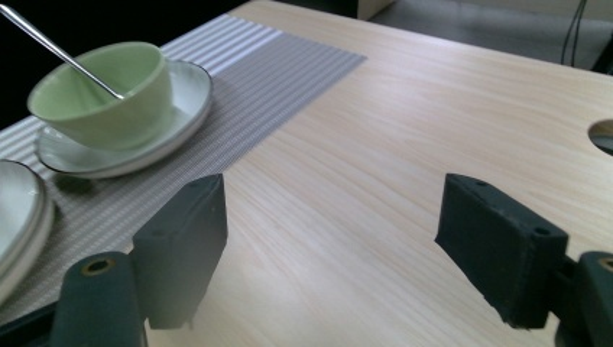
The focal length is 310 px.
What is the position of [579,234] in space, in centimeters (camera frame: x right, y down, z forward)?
(17.5, 3.9, 19.9)

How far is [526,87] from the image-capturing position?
0.979 feet

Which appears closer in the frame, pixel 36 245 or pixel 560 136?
pixel 36 245

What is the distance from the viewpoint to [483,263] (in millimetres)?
79

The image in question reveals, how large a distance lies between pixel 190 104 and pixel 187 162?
8.4 cm

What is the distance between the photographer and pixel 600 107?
0.878 feet

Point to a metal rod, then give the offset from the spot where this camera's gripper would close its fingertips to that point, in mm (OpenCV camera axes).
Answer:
[58, 51], offset (-253, -129, 196)

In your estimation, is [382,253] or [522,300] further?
[382,253]

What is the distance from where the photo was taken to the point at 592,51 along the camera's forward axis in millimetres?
1185

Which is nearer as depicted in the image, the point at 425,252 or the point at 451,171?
the point at 425,252

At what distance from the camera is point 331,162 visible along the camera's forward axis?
273 mm

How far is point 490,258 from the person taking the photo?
0.250 feet

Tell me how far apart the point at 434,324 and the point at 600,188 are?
0.158m

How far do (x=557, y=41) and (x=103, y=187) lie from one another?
1.863 metres

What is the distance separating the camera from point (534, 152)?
247 mm

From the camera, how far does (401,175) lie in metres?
0.253

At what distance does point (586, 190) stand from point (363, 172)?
15.5 cm

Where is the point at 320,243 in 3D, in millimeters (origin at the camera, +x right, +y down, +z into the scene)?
(11, 50, 224)
